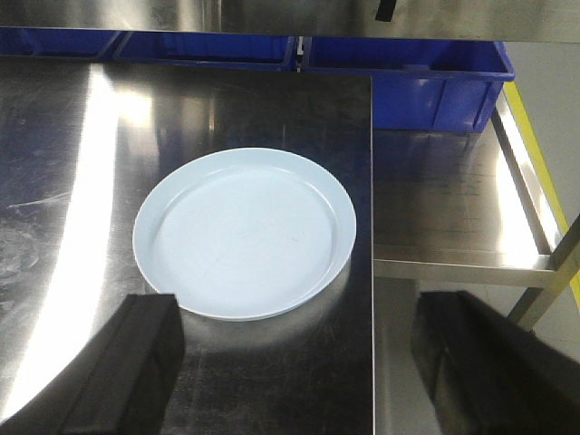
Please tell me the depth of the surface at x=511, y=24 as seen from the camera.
About 493 millimeters
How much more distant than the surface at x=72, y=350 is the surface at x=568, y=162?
About 1251 millimeters
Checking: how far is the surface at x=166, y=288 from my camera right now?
About 333 millimeters
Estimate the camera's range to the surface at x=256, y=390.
About 294 millimeters
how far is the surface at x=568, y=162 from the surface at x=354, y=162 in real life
About 1447 millimeters
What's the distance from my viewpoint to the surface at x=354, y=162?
About 446 millimeters
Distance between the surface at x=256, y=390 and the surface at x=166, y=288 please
About 99 millimeters
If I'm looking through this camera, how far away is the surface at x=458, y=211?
About 966 millimeters
